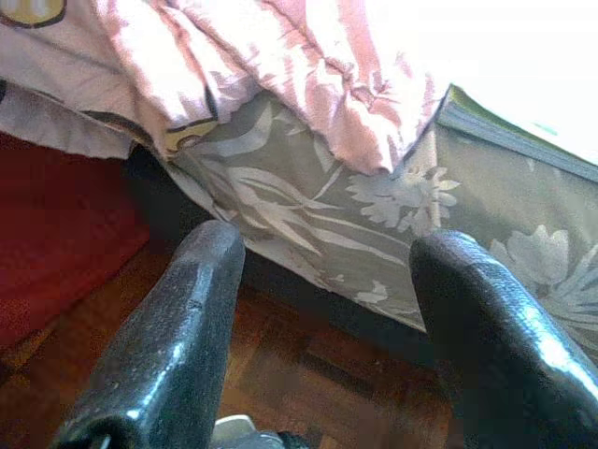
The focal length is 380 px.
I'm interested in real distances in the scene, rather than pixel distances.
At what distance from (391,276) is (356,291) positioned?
0.063 m

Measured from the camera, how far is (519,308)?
6.2 cm

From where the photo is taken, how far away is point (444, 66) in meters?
0.314

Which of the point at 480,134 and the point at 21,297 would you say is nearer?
the point at 480,134

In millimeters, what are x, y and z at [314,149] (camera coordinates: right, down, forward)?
(15, -67, 335)

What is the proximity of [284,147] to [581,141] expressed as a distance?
9.82 inches

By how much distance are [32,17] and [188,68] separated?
147 mm

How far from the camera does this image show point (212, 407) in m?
0.071

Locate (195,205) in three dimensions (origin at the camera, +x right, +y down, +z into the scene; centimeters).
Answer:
(-13.6, -2.6, 50.6)

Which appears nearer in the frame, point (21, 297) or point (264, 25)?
point (264, 25)

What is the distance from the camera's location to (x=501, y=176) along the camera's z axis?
310 millimetres

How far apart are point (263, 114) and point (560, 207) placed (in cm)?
26.2

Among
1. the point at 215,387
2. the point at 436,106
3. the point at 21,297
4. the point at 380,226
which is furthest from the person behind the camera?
the point at 21,297

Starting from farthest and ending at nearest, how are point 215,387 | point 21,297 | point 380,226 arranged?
point 21,297
point 380,226
point 215,387

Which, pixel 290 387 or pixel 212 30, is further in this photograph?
pixel 290 387

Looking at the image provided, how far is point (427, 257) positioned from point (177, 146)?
0.914 ft

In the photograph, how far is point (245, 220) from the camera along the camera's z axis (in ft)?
1.458

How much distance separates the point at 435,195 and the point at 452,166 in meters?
0.028

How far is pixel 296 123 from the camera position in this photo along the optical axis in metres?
0.328

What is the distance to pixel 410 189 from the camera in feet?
1.070

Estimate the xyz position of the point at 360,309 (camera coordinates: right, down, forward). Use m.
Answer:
(0.088, 0.119, 0.531)

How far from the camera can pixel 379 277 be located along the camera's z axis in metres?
0.421

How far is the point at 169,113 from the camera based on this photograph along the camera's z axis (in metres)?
0.297
